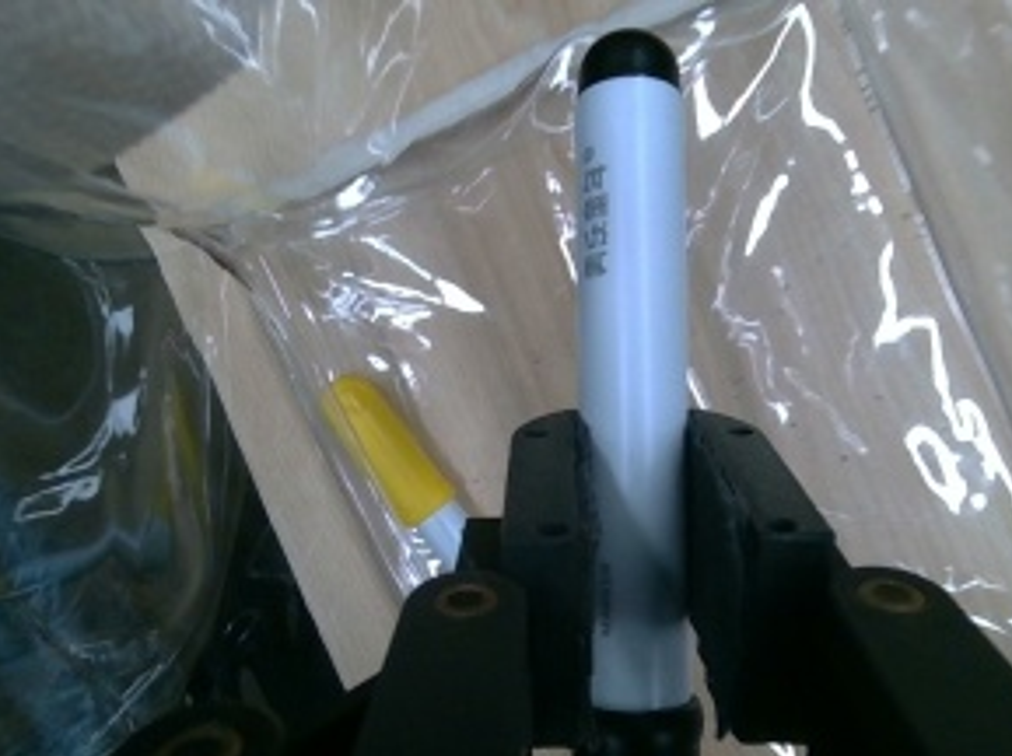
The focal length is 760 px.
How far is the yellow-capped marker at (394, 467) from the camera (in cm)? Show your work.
Physical span ≈ 1.6 cm
Opposite edges: (376, 481), (421, 448)
Span in pixels = √((421 − 376)² + (481 − 448)²) = 56 px
Distance from the camera = focal length × physical span ÷ span in pixels = 760 × 1.6 ÷ 56 = 21.7 cm
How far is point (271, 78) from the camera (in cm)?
21.9
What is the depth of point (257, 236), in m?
0.22
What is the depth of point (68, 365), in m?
0.25
